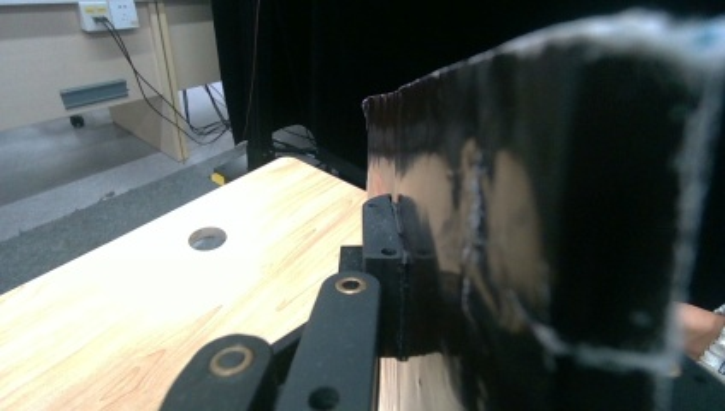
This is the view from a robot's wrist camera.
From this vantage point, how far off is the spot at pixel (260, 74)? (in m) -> About 1.463 meters
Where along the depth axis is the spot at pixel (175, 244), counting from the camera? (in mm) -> About 493 millimeters
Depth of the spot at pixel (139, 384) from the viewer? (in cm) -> About 34.4 centimeters
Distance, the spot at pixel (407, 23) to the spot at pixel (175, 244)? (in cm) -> About 110.5 centimeters
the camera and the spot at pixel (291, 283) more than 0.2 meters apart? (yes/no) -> Yes
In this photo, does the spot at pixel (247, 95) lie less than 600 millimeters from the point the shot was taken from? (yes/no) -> No
